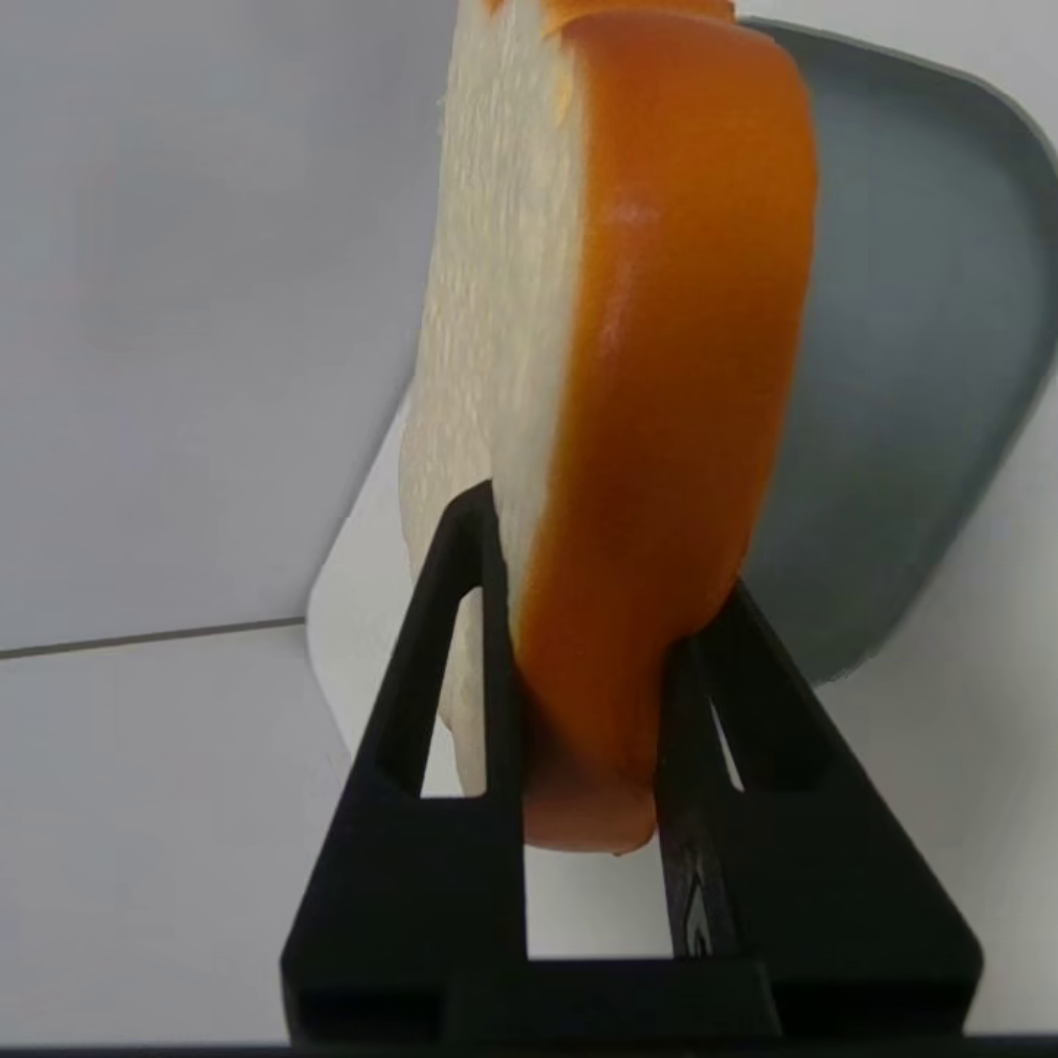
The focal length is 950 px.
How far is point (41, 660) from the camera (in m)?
0.39
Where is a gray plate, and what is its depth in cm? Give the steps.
Position in the image: (939, 303)
Opposite edges: (909, 605), (913, 60)
Apparent span = √((913 - 909)² + (605 - 60)²) = 545 px
True span ≈ 11.7 cm
Distance = focal length × true span / apparent span = 950 × 11.7 / 545 = 20.4 cm
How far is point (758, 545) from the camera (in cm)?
23.5
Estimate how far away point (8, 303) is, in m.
0.29
